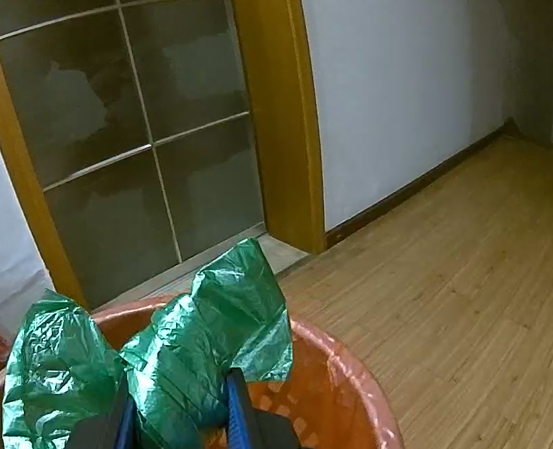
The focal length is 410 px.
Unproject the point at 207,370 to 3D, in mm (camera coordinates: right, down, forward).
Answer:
(-18, 39, 105)

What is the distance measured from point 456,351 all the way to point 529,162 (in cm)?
215.5

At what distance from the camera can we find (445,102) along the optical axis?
2.24 meters

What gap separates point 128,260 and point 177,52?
30.78 inches

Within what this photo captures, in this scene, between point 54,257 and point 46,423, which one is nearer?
point 46,423

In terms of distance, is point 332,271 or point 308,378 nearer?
point 308,378

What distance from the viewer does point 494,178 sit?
7.864 feet

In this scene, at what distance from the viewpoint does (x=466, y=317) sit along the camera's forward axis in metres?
1.34

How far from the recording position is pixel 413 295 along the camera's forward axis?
1468 millimetres

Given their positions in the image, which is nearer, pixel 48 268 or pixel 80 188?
pixel 48 268

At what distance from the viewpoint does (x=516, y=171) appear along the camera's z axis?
8.218 ft

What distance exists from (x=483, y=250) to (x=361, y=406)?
1.73 m

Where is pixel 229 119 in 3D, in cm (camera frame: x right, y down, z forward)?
(-17.1, -41.5, 158.8)

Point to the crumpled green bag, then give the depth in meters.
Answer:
(185, 354), 0.103 meters

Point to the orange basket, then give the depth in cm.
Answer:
(320, 380), 25.0 cm

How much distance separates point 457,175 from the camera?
2.44 metres

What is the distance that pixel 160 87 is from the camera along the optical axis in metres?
1.35

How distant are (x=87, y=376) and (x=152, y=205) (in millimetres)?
1416

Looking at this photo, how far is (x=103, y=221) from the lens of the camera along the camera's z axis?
1339 mm
